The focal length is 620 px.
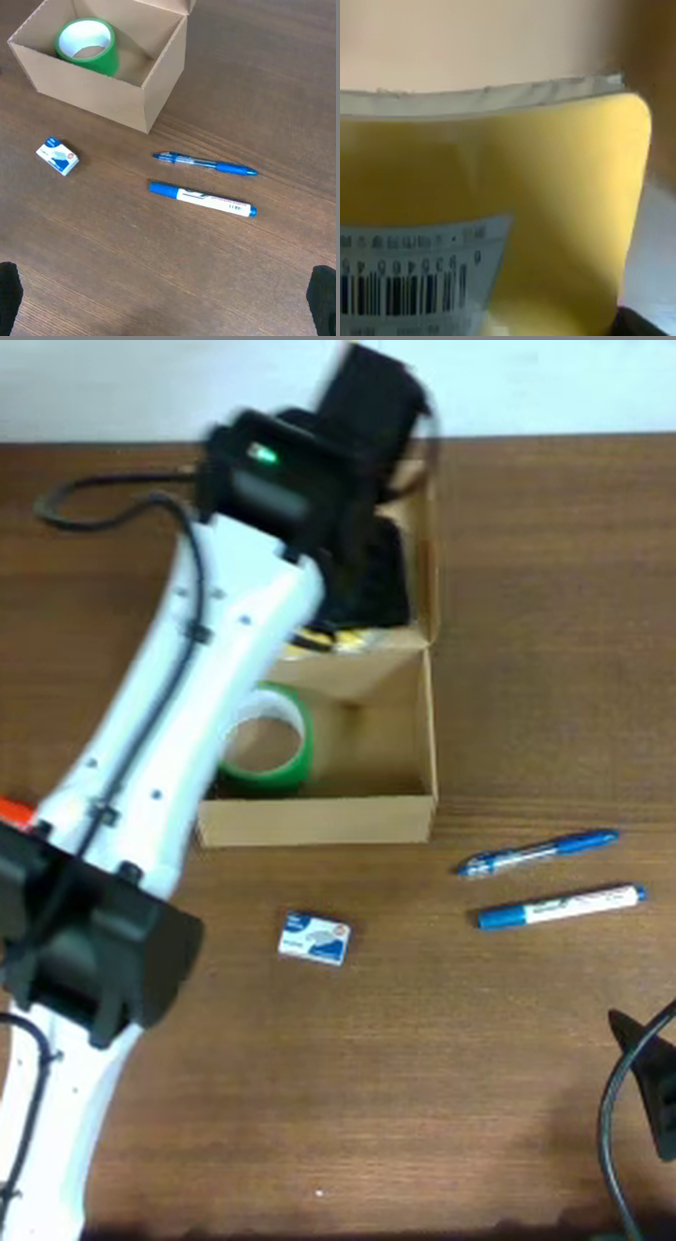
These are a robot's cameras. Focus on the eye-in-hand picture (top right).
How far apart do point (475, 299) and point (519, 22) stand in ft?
0.342

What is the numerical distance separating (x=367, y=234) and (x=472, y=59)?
4.03 inches

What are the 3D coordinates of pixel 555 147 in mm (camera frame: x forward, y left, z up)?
(81, -6, 3)

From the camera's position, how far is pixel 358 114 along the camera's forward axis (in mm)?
74

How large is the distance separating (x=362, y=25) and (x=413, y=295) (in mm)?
101

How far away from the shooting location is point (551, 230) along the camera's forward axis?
0.084 metres

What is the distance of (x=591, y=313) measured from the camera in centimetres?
9.1

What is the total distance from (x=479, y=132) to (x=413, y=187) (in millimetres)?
11

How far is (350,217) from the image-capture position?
2.89 inches

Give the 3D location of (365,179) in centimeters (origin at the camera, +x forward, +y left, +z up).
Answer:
(7.4, 1.7, -0.1)

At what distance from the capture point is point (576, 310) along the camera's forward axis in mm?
90

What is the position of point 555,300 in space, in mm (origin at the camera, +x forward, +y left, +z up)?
(87, -6, -18)

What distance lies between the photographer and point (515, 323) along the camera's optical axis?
0.085m

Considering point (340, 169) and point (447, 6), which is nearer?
point (340, 169)

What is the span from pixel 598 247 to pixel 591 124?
0.017m

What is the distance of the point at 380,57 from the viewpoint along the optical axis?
0.534 ft

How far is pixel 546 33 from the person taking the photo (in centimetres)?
17.1

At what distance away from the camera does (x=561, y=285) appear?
0.087m
